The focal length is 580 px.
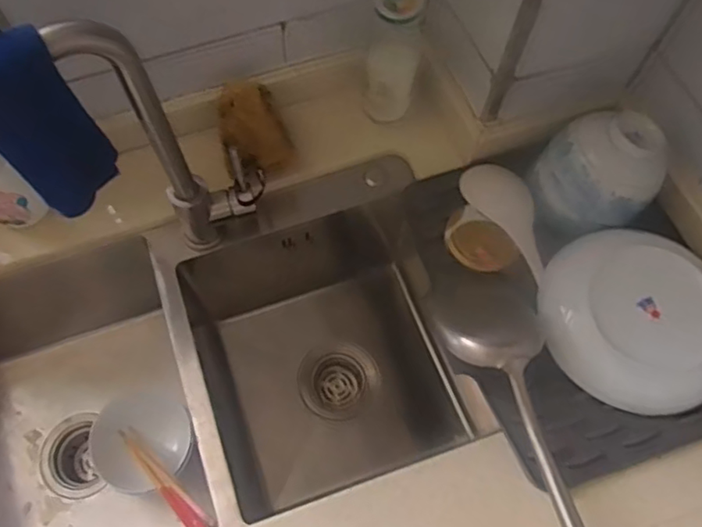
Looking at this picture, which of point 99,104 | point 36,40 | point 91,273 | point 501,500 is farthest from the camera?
point 91,273

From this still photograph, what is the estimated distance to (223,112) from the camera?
2.178 feet

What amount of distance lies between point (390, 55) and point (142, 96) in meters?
0.291

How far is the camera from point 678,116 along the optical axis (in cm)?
65.6

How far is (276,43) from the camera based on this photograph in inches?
26.85

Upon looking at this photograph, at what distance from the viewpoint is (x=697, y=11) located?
23.75 inches

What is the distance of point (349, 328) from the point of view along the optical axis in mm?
1302

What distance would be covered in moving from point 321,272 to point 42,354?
0.421 metres

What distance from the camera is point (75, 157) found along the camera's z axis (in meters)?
0.434

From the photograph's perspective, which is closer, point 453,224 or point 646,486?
point 646,486

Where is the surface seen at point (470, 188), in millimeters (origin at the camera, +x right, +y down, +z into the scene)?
(139, -88, 698)

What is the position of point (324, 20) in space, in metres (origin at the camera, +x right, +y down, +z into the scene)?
(-0.032, -0.283, 0.682)

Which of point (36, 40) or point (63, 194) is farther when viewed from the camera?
point (63, 194)

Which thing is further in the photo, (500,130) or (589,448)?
(500,130)

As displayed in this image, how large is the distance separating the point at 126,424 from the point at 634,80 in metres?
0.736

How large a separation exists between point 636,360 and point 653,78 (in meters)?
0.315

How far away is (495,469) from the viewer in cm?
56.9

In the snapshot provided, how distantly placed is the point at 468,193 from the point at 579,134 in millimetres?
130

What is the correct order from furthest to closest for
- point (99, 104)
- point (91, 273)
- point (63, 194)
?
point (91, 273), point (99, 104), point (63, 194)

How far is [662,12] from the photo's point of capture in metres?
0.619

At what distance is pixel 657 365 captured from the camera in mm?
595

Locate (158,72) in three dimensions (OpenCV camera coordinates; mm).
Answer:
(-223, -221, 662)

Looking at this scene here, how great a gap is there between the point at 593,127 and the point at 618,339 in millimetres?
222
